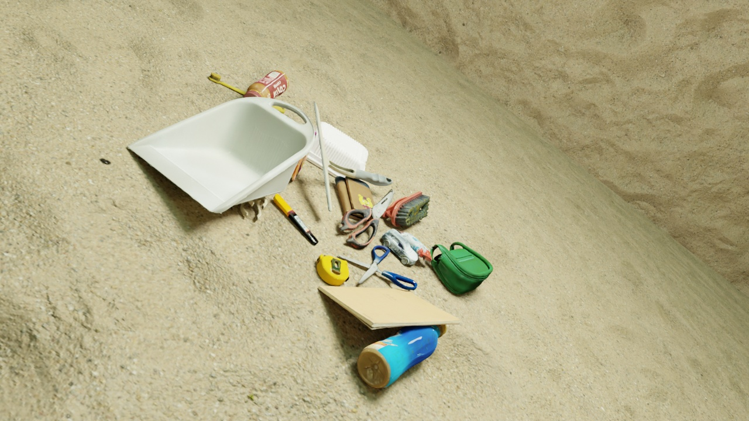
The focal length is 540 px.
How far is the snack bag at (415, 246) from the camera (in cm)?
116.6
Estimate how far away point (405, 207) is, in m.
1.212
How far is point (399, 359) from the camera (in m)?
0.847
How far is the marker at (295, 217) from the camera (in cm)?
100.2
